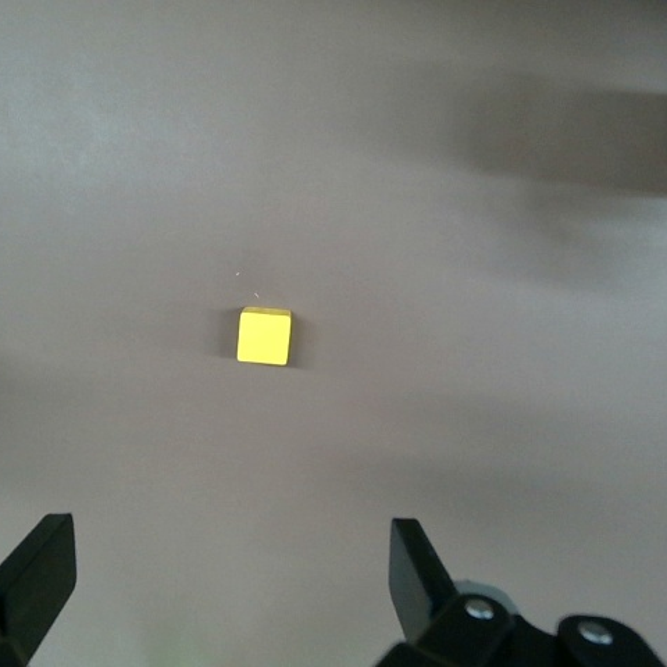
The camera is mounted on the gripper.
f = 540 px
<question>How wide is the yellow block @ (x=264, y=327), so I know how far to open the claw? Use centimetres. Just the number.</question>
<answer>4.9</answer>
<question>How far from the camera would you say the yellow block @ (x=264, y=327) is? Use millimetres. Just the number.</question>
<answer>527</answer>
